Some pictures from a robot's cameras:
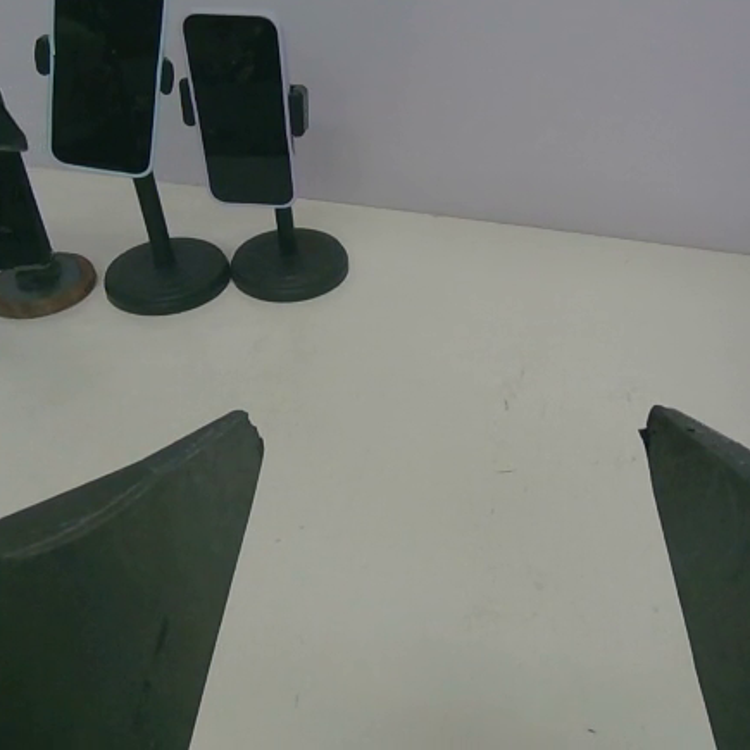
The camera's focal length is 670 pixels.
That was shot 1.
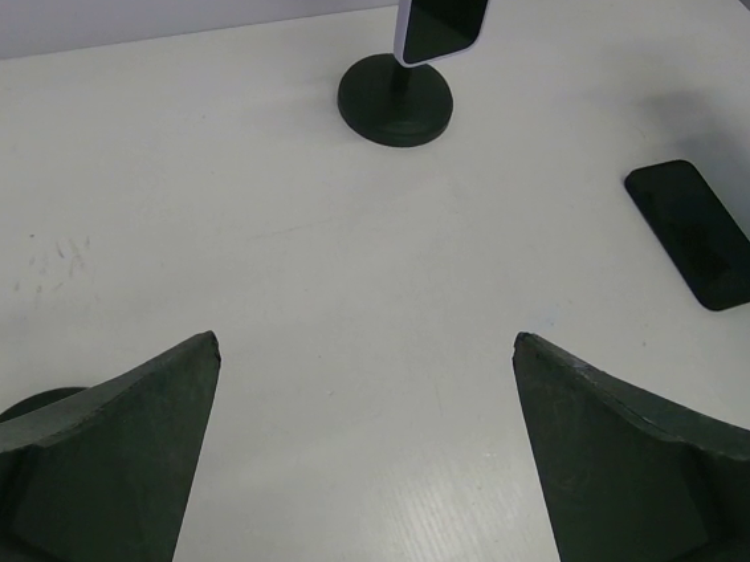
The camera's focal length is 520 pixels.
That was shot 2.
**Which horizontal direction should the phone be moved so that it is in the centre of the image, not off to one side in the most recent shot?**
left

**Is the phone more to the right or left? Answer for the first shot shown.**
left

